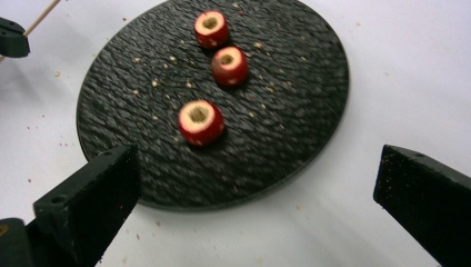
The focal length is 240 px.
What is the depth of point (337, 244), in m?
0.139
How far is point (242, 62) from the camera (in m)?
0.180
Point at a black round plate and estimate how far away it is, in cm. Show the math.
Pixel: (281, 110)
Opposite edges: (78, 105), (344, 105)
Size in pixels = 344 − 78 = 266 px
Actual size ≈ 19.7 cm
Distance from the camera = focal length × actual size ÷ size in pixels = 240 × 19.7 ÷ 266 = 17.8 cm
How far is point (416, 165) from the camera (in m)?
0.070
